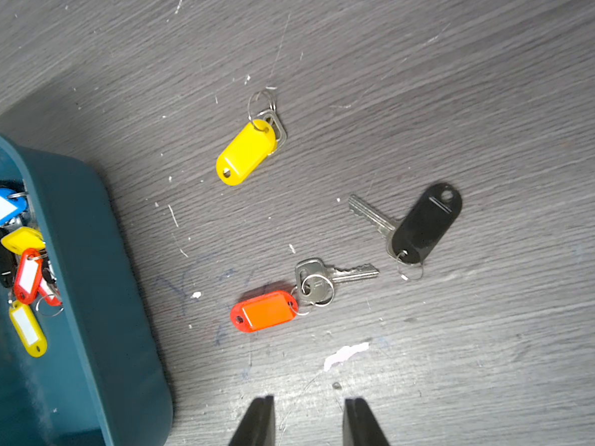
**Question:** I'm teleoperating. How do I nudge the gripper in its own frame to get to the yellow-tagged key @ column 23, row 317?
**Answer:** Left: 9.9 inches, down: 4.2 inches, forward: 6.1 inches

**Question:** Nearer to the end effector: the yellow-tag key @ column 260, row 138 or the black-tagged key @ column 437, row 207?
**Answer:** black-tagged key

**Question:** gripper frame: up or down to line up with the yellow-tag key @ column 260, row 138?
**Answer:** Up

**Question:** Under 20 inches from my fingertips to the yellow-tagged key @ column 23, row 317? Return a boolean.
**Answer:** True

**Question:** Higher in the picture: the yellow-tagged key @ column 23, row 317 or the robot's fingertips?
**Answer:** The yellow-tagged key @ column 23, row 317

